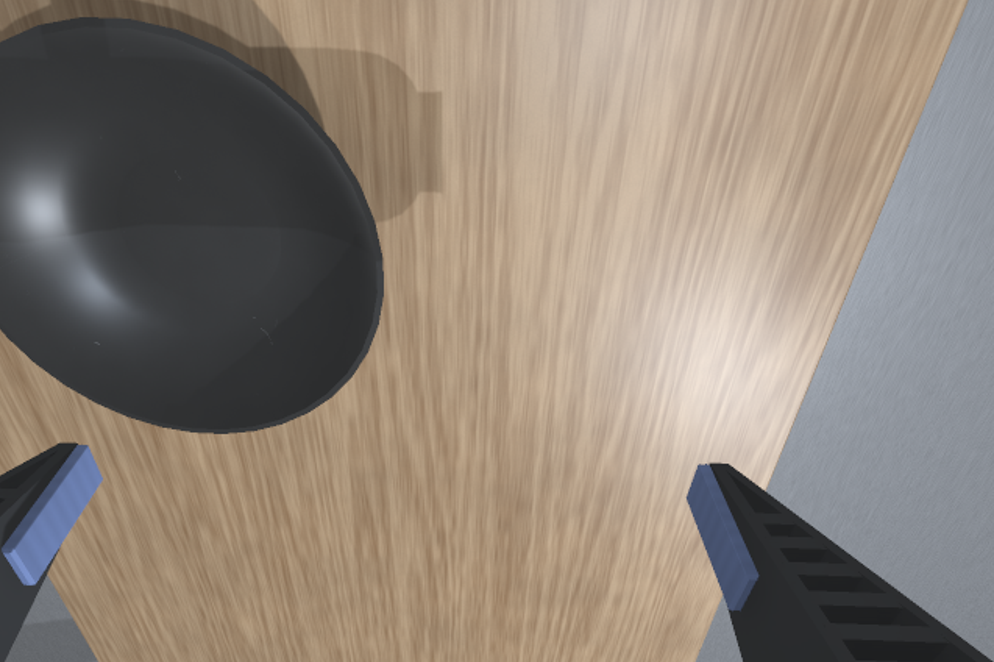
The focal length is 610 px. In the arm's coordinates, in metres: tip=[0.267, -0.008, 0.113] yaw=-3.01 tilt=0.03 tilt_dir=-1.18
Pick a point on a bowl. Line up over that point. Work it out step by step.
Bowl: at (158, 225)
Going straight down, the gripper lands at: (439, 146)
Error right in the image ≈ -0.136 m
Error up in the image ≈ -0.039 m
Image right, in the arm's axes = (cos(yaw), sin(yaw)) = (cos(-3.01), sin(-3.01)) = (-0.991, -0.131)
Image up, in the arm's axes = (-sin(yaw), cos(yaw)) = (0.131, -0.991)
Move = error right * image right + error up * image up = -0.136 * (-0.991, -0.131) + (-0.039) * (0.131, -0.991) = (0.130, 0.056) m
Goal = tip + move = (0.267, -0.008) + (0.130, 0.056) = (0.397, 0.048) m
Distance to move = sqrt(0.130^2 + 0.056^2) = 0.142 m
Lined up already (within 0.02 m)? 0.142 >= 0.02, so no
